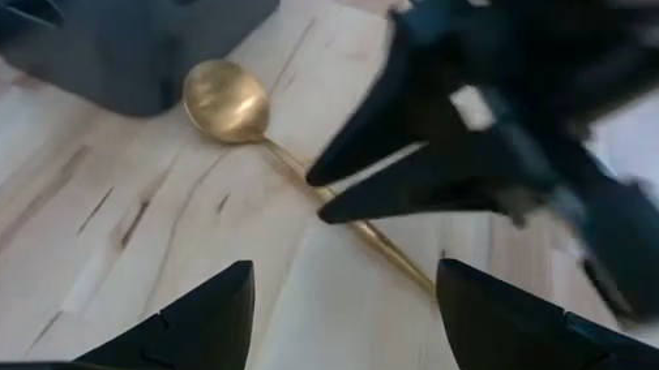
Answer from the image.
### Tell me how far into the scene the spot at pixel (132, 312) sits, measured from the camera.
17.4 cm

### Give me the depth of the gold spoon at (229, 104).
23.5 cm

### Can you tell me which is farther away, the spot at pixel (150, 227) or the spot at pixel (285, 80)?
The spot at pixel (285, 80)

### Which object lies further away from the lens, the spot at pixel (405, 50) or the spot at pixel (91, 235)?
The spot at pixel (91, 235)

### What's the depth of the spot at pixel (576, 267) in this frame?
22.8 cm

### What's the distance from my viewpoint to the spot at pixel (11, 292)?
17.0 cm

